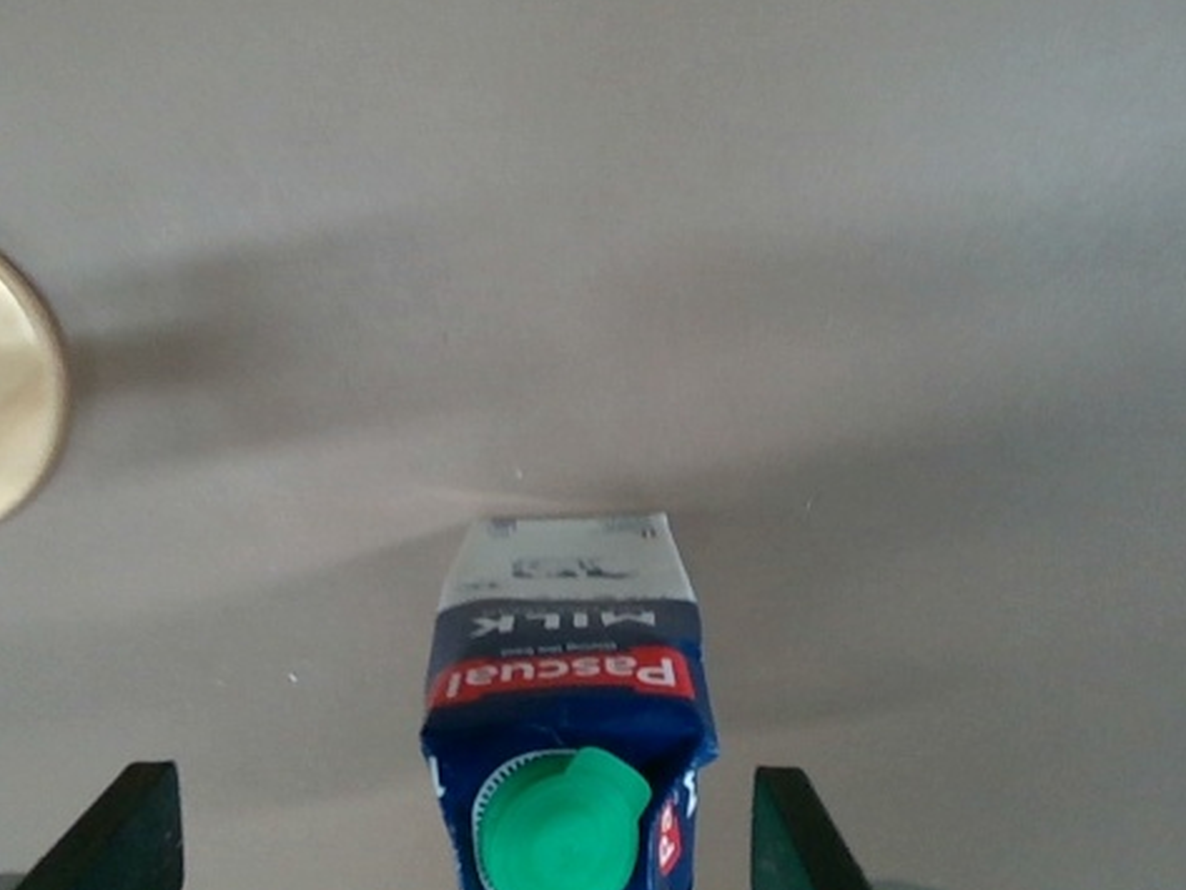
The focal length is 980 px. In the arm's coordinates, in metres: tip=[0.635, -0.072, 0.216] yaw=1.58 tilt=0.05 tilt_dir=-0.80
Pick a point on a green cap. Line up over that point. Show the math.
Green cap: at (560, 823)
Where the gripper would land: (475, 777)
Offset right in the picture ≈ 0.016 m
Offset up in the picture ≈ -0.005 m
Picture right, in the arm's axes = (cos(yaw), sin(yaw)) = (cos(1.58), sin(1.58)) = (-0.009, 1.000)
Picture up, in the arm's axes = (-sin(yaw), cos(yaw)) = (-1.000, -0.009)
Move = offset right * picture right + offset up * picture up = 0.016 * (-0.009, 1.000) + (-0.005) * (-1.000, -0.009) = (0.005, 0.016) m
New position = tip + move = (0.635, -0.072) + (0.005, 0.016) = (0.640, -0.056) m
Length of the move = sqrt(0.005^2 + 0.016^2) = 0.017 m
Lined up before moving (within 0.02 m)? 0.017 < 0.02, so yes
